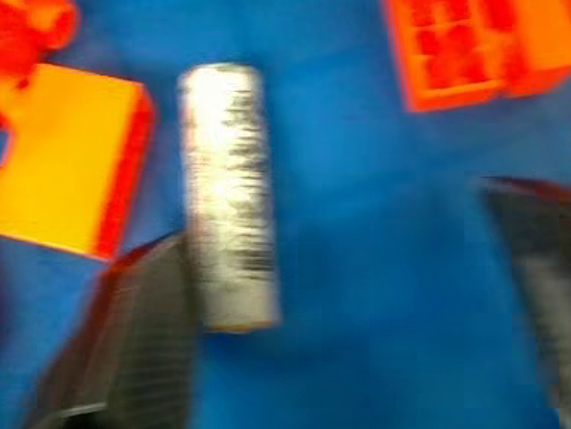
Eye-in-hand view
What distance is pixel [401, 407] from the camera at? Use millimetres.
Close to 105 millimetres.
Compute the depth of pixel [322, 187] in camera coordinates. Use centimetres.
Roughly 11.4 centimetres from the viewpoint.
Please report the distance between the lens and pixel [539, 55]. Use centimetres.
It's about 10.0 centimetres away.
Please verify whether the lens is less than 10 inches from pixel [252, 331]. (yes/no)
yes
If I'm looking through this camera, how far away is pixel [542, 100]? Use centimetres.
Pixel [542, 100] sits about 11.6 centimetres away.
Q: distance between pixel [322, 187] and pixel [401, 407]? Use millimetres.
Straight line: 42 millimetres.
